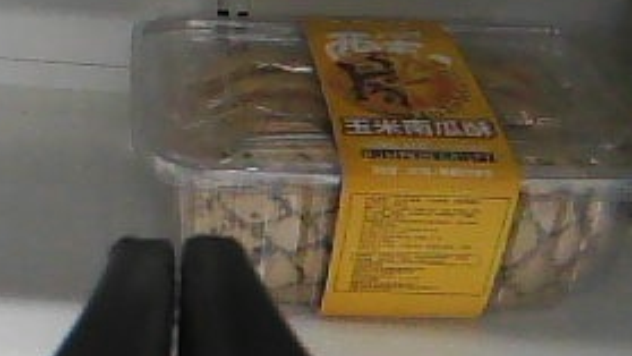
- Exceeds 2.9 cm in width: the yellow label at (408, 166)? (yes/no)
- Yes
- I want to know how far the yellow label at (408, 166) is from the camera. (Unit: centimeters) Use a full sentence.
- The yellow label at (408, 166) appears at a camera distance of 45 cm.
